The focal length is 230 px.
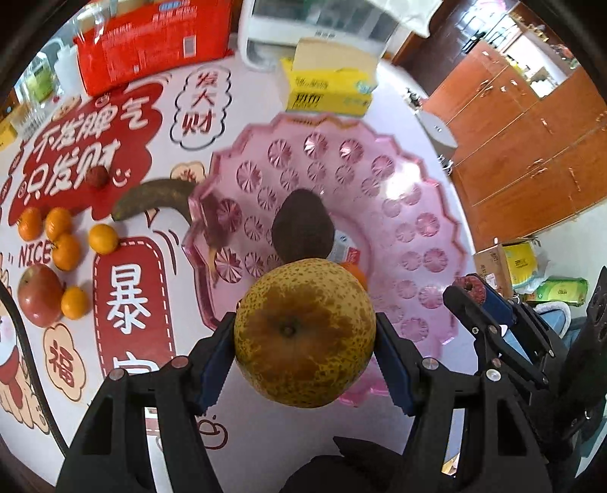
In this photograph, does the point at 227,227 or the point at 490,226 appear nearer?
the point at 227,227

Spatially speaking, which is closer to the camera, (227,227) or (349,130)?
(227,227)

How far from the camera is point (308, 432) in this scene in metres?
0.193

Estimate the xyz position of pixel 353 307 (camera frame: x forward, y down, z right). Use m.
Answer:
(0.094, 0.021, 0.021)

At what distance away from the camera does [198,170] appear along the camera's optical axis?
23.6cm

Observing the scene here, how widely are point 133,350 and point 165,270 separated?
89mm

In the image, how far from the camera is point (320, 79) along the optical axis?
0.842 feet

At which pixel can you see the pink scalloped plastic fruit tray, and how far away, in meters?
[402, 182], 0.249 meters

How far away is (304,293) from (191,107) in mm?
324

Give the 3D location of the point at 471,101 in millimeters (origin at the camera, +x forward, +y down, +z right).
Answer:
(1085, -1163, 1260)

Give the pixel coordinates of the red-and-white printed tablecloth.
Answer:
(125, 303)

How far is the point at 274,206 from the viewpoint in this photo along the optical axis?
227mm

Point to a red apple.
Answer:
(39, 296)

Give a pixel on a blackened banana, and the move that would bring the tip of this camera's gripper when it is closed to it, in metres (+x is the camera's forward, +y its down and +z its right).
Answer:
[152,197], offset (0.060, -0.094, -0.147)

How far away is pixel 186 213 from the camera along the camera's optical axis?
20.0cm

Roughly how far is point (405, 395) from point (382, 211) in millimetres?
231

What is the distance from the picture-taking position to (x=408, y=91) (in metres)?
1.668

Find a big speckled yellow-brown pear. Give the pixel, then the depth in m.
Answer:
(304, 334), 0.089 m

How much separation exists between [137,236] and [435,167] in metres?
0.460

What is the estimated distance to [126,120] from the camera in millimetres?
227

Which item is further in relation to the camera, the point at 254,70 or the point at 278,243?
the point at 254,70

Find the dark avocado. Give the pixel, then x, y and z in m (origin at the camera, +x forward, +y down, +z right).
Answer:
(302, 226), at (0.192, -0.026, 0.001)

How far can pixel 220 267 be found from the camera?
0.535 feet
